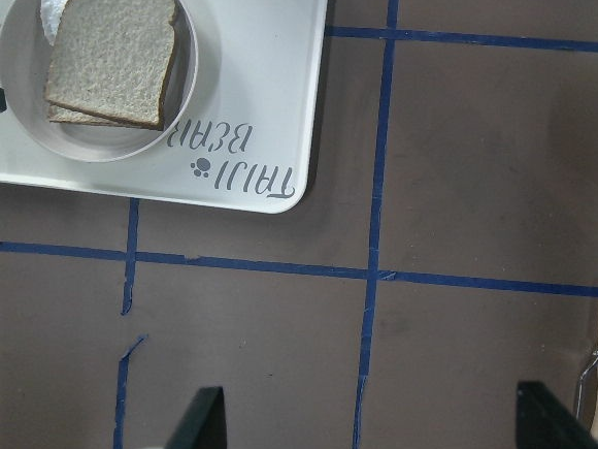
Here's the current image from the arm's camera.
which direction should the robot hand go, and how much, to face the bread at (110, 61) straight on
No need to be exact.
22 cm left and 18 cm up in the gripper's own frame.
Tell me the along-axis distance from the gripper's tips to the bread at (110, 61). No need to be exact.
30 cm along the approach axis.
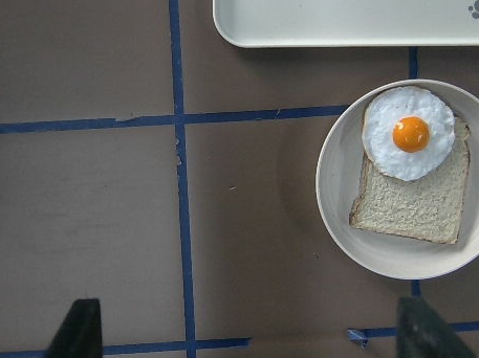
Tell me the along-axis distance from the gripper's tips to the bread. No need to be exact.
32 cm along the approach axis.
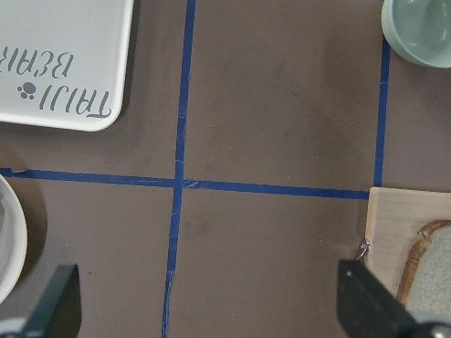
Tell me the along-axis distance from the gripper's tips to the bread at (431, 288). No need to be exact.
30 cm along the approach axis.
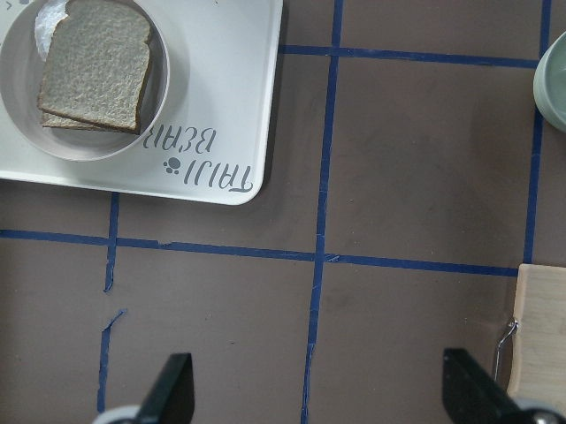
Tell me the along-axis distance from the gripper's tips to the bread at (97, 64). No need to be exact.
30 cm along the approach axis.
